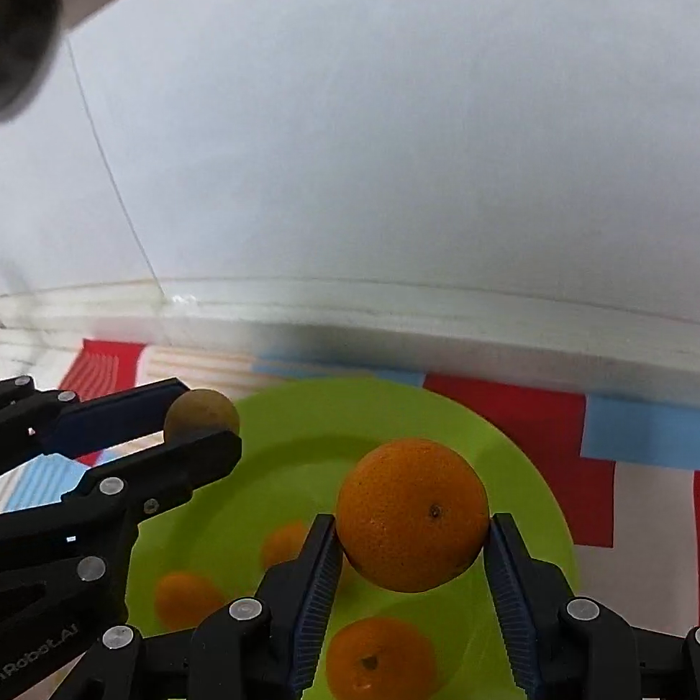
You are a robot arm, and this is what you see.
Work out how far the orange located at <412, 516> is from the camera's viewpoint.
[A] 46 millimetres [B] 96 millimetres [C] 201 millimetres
[B] 96 millimetres

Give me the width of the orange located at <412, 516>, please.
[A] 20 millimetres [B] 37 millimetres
[B] 37 millimetres

